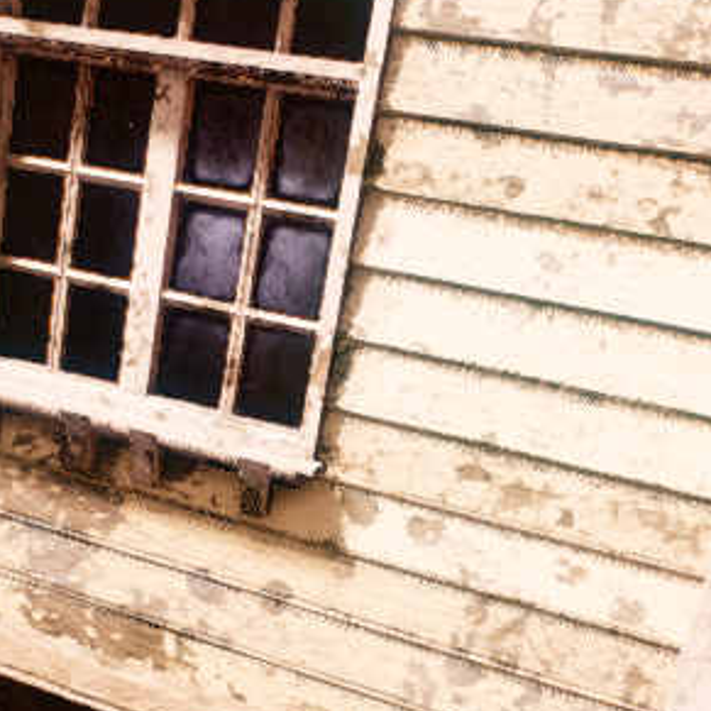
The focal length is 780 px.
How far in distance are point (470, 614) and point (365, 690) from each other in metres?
0.43

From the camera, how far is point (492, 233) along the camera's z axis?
7.30ft

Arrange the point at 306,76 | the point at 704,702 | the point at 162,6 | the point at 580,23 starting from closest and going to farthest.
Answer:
1. the point at 704,702
2. the point at 580,23
3. the point at 306,76
4. the point at 162,6

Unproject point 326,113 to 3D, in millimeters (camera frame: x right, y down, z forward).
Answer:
(-73, -724, 2585)

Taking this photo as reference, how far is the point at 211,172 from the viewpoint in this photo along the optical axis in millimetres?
13536

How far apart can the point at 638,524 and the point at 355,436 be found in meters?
0.87

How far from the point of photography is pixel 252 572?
2490 millimetres

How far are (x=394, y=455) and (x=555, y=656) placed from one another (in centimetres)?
76

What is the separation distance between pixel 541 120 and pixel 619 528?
3.70 feet

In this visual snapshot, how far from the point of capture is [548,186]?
216cm

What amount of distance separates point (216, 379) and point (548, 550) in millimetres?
7404

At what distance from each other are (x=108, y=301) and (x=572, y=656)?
747 cm

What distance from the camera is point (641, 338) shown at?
207 cm

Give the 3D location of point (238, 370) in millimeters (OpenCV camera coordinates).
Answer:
(-363, 65, 2580)

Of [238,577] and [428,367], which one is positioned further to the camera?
[238,577]

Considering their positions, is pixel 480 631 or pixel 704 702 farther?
pixel 480 631

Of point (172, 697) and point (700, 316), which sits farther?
point (172, 697)

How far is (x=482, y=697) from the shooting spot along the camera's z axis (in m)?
2.21

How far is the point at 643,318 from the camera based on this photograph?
6.73 feet

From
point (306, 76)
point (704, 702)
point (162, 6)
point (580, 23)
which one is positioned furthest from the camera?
point (162, 6)

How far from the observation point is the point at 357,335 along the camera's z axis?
236cm

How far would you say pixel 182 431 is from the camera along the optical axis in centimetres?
249

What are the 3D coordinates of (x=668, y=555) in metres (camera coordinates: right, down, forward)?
(0.86, 0.55, 2.01)
